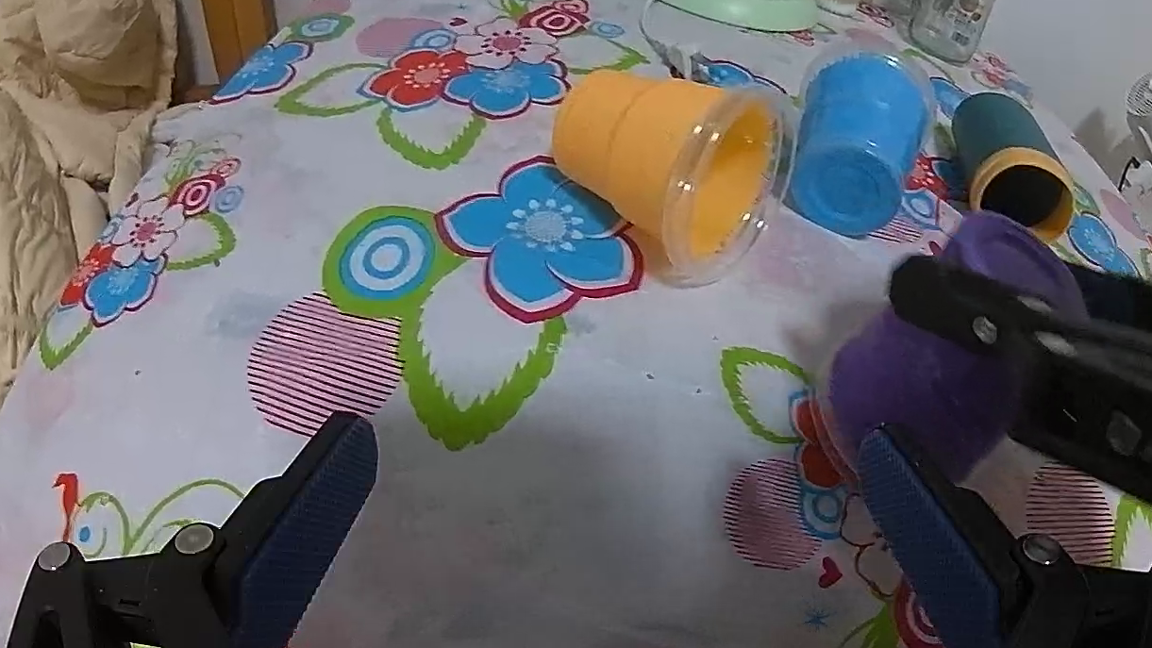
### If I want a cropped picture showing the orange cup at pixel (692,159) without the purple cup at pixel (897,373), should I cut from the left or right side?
right

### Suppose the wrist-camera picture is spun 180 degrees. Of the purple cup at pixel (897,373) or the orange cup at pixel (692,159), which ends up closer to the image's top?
the purple cup

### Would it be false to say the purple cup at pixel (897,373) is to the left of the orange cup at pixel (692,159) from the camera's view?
yes

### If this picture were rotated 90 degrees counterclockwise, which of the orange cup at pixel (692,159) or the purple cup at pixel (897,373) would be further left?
the orange cup

